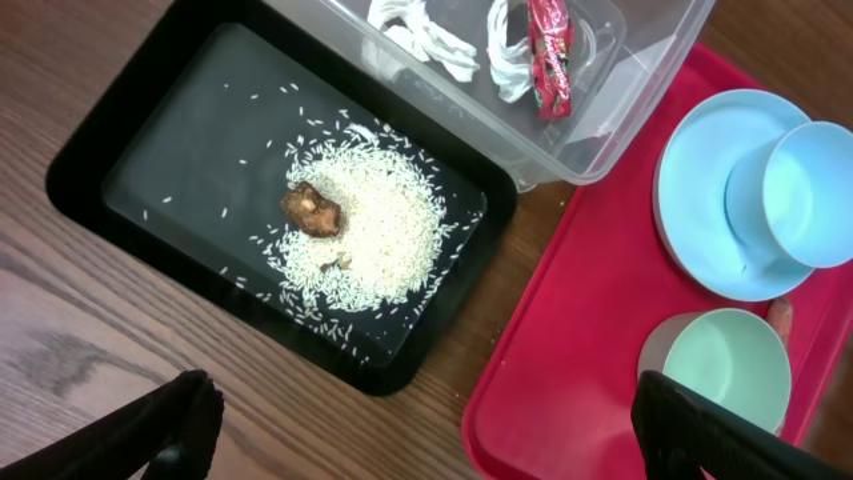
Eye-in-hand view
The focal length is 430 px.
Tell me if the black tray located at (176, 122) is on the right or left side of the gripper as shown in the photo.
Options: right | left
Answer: left
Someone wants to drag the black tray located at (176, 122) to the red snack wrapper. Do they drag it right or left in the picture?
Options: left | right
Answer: right
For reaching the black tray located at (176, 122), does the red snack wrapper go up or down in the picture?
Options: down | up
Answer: down
